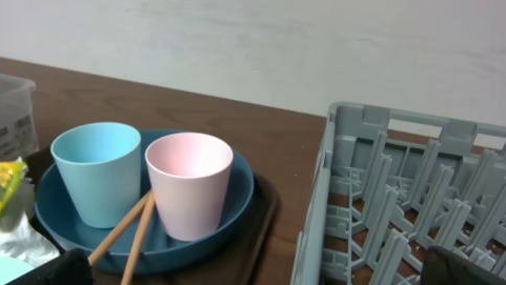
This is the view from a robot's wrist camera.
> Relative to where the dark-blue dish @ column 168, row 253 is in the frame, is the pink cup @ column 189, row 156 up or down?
up
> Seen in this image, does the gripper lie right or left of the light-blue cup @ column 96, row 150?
right
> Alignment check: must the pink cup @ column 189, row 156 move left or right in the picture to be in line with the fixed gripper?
right
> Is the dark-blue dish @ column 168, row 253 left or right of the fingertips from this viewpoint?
left
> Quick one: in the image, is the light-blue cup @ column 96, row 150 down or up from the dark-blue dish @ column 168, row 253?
up
